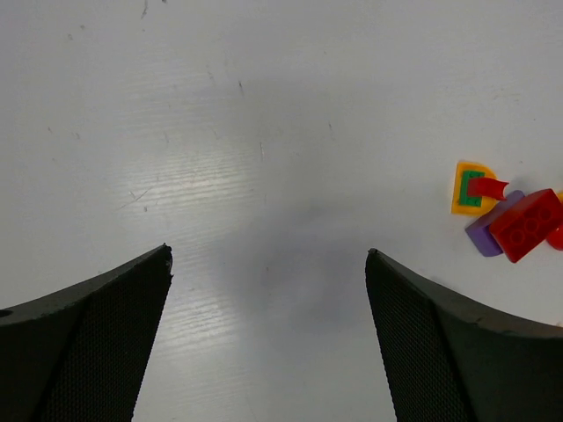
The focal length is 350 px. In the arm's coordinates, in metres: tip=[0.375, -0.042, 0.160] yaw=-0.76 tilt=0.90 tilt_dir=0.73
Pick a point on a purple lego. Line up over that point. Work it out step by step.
Purple lego: at (478, 230)
Spot straight below the gripper: (257, 235)
Error right in the image ≈ 0.196 m
Error up in the image ≈ 0.006 m
Image right, in the arm's axes = (cos(yaw), sin(yaw)) = (cos(-0.76), sin(-0.76)) = (0.725, -0.689)
Image up, in the arm's axes = (-sin(yaw), cos(yaw)) = (0.689, 0.725)
Move = error right * image right + error up * image up = 0.196 * (0.725, -0.689) + 0.006 * (0.689, 0.725) = (0.146, -0.131) m
New position = tip + move = (0.375, -0.042) + (0.146, -0.131) = (0.521, -0.173) m
Distance to move = sqrt(0.146^2 + (-0.131)^2) = 0.196 m
Lined up to begin with (within 0.02 m)? 0.196 >= 0.02, so no
